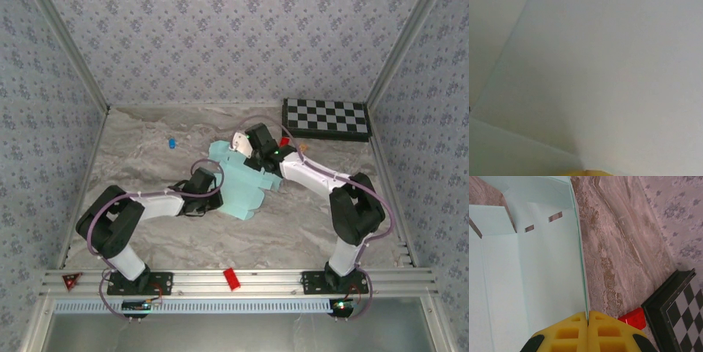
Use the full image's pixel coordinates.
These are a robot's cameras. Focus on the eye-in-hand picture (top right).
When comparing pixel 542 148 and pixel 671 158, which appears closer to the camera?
pixel 542 148

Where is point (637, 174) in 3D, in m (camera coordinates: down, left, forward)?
(0.026, -0.015, 0.109)

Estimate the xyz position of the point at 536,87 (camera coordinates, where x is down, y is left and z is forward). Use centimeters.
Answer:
(0.0, 1.3, 8.7)

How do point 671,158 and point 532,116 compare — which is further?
point 671,158

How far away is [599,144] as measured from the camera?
10.0 cm

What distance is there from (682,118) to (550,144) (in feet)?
0.152

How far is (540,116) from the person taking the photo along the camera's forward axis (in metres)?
0.089

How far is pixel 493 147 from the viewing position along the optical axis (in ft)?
0.275

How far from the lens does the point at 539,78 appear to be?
8.7 centimetres

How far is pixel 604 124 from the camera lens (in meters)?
0.100

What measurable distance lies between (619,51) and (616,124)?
2.1cm

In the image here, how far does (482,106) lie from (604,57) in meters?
0.035

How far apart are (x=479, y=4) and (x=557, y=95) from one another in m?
0.030

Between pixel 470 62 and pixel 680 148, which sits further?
pixel 680 148

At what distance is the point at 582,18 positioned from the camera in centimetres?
9.0

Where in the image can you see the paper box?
[662, 24]

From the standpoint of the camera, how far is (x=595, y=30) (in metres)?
0.093

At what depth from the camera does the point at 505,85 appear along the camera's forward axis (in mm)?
83
